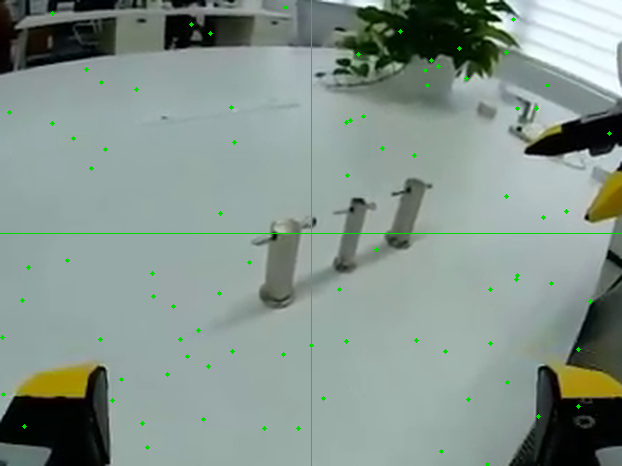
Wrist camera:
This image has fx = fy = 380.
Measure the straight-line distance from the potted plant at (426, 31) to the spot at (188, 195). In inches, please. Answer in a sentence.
The direct distance between the potted plant at (426, 31) and the spot at (188, 195) works out to 28.4 inches.
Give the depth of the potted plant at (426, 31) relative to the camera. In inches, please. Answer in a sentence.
The potted plant at (426, 31) has a depth from the camera of 30.7 inches.
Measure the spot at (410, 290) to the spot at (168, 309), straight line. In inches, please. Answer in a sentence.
Measured in 3D, the distance from the spot at (410, 290) to the spot at (168, 309) is 7.5 inches.
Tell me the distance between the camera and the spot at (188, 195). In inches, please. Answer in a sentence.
Along the camera's viewing axis, the spot at (188, 195) is 14.6 inches out.
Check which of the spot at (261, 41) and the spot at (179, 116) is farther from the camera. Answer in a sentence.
Between the spot at (261, 41) and the spot at (179, 116), the greater distance from the camera belongs to the spot at (261, 41).
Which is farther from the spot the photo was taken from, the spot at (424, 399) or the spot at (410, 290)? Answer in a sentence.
Of the spot at (424, 399) and the spot at (410, 290), the more distant from the viewpoint is the spot at (410, 290).
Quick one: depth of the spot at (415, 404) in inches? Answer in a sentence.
The depth at the spot at (415, 404) is 8.6 inches.
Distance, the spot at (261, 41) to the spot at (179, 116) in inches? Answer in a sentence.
The vector from the spot at (261, 41) to the spot at (179, 116) has a length of 111.1 inches.
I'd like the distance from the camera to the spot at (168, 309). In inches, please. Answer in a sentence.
The distance from the camera to the spot at (168, 309) is 9.9 inches.
